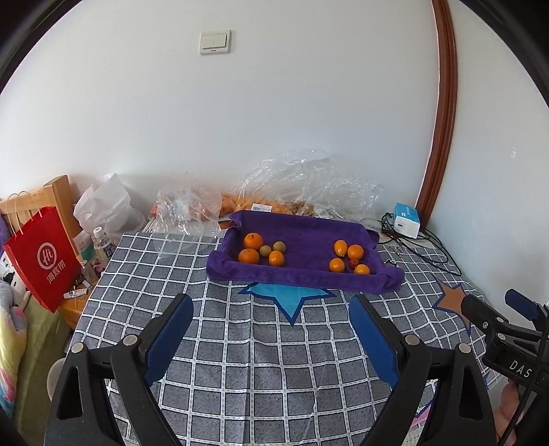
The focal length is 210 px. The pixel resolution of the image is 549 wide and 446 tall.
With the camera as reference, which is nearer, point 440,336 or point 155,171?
point 440,336

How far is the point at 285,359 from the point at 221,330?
0.106 metres

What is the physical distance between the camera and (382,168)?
0.631m

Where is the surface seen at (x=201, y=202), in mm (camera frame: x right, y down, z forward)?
(-177, -90, 510)

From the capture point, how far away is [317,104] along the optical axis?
0.522 metres

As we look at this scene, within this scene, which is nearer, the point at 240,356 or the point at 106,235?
the point at 240,356

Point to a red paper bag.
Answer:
(42, 256)

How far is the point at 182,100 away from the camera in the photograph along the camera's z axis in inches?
19.18

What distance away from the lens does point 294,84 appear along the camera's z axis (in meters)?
0.486

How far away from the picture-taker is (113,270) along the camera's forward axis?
0.362m

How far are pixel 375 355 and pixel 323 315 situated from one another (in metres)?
0.275

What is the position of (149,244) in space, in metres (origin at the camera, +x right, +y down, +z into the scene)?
(-0.287, 0.014, 0.439)

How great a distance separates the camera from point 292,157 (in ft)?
1.981

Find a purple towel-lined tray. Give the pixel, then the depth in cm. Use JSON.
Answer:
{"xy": [302, 278], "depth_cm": 38.0}

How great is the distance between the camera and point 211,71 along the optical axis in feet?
1.467

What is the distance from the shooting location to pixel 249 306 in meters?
0.338

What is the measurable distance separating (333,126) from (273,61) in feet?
0.886

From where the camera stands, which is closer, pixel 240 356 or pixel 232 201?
pixel 240 356

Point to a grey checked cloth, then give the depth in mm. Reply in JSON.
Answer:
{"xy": [260, 356], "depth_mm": 263}

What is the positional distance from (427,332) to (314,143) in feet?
1.894

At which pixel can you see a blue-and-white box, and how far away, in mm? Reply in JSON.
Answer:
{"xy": [406, 220], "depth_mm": 562}
